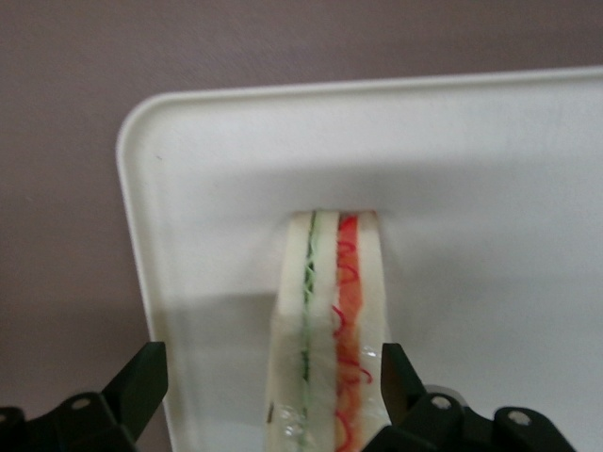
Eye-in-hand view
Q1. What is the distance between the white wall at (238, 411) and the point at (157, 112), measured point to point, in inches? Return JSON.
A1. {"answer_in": null}

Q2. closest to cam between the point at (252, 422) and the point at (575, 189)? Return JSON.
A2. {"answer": "point at (575, 189)"}

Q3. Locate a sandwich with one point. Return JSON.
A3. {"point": [330, 321]}

